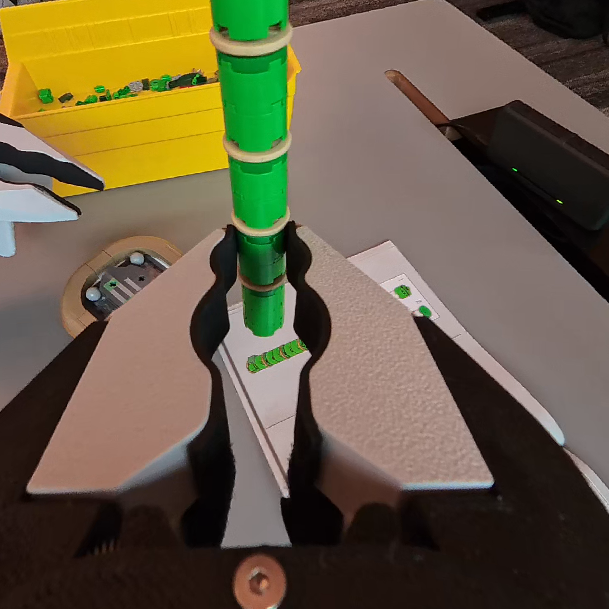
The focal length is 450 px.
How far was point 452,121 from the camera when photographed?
0.499m

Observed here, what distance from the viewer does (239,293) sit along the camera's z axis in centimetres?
37.0

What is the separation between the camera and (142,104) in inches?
14.04

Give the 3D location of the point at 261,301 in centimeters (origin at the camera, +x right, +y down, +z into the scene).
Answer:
(-1.6, -0.2, 15.7)

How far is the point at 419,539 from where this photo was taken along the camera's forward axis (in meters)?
0.065

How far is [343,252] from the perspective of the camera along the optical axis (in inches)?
15.65

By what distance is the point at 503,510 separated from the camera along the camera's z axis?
0.217 feet

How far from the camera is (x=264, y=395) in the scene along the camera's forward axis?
324 millimetres

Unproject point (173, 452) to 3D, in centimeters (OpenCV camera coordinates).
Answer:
(-2.0, 2.2, 6.9)

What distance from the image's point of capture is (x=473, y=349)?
0.348 metres

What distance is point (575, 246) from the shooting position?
0.409 metres

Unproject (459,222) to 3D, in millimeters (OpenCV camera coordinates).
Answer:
(139, -77, 418)
